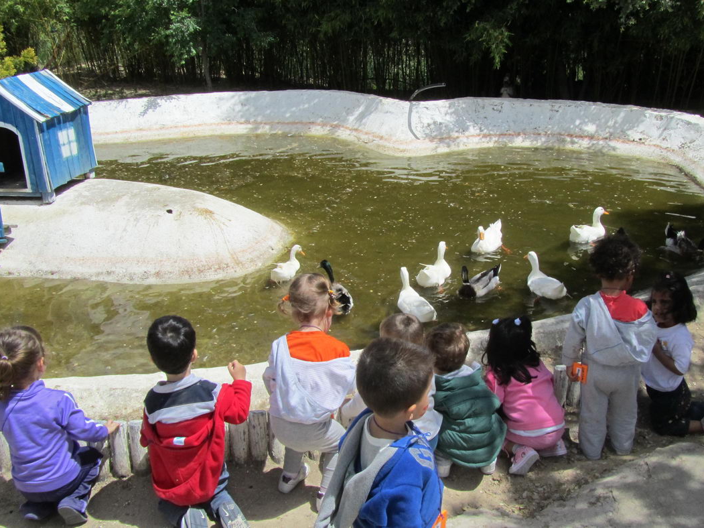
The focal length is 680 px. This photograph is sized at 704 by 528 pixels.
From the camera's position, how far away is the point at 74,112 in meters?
9.04

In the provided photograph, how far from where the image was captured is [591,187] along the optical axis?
410 inches

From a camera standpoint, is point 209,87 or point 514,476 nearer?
point 514,476

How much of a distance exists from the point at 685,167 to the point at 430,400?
971 cm

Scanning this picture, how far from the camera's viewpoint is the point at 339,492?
2.46 meters

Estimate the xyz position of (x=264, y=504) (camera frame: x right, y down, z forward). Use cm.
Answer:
(-46, 129, 364)

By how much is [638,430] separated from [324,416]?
2.06 m

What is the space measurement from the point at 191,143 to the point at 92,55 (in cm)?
1050

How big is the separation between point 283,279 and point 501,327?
383 centimetres

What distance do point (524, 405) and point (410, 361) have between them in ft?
5.36

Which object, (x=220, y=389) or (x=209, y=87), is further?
(x=209, y=87)

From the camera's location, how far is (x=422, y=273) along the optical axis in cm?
711

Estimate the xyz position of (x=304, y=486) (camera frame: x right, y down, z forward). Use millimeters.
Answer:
(-262, 1230, 3749)

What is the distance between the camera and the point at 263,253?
815cm

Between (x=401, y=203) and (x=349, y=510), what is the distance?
779 centimetres

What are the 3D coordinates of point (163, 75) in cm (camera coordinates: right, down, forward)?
(-606, -607, 2199)

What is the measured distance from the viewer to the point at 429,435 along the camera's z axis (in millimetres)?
3368

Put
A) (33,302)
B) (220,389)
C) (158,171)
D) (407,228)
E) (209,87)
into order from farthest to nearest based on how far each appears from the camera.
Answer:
(209,87) > (158,171) > (407,228) > (33,302) > (220,389)

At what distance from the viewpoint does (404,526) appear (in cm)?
229

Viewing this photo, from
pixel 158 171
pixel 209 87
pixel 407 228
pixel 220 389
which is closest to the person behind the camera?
pixel 220 389

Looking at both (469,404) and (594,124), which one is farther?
(594,124)

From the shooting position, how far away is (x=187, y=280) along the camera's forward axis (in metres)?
7.57

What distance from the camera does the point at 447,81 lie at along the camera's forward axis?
18.2m
